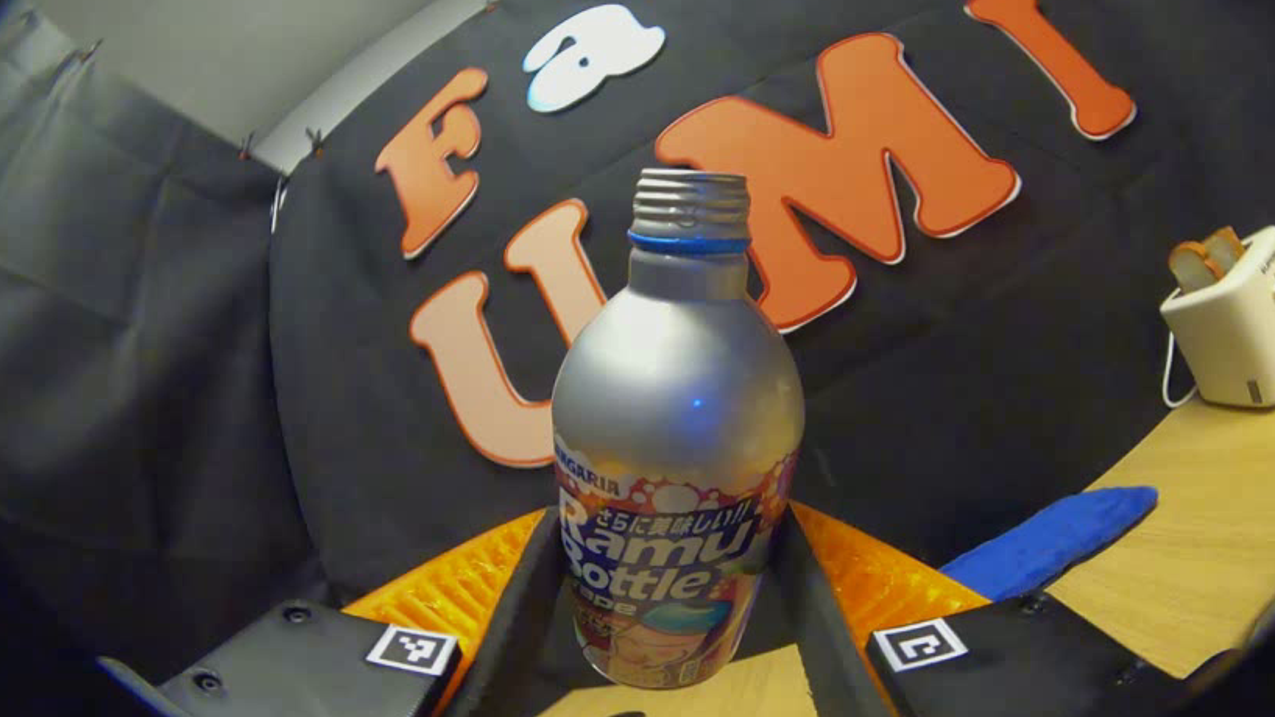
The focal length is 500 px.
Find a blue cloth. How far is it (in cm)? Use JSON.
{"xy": [992, 580], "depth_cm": 29.0}
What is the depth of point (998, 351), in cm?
44.8
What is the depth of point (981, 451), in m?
0.43
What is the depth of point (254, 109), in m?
1.08
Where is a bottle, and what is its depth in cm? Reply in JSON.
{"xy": [680, 385], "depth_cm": 9.1}
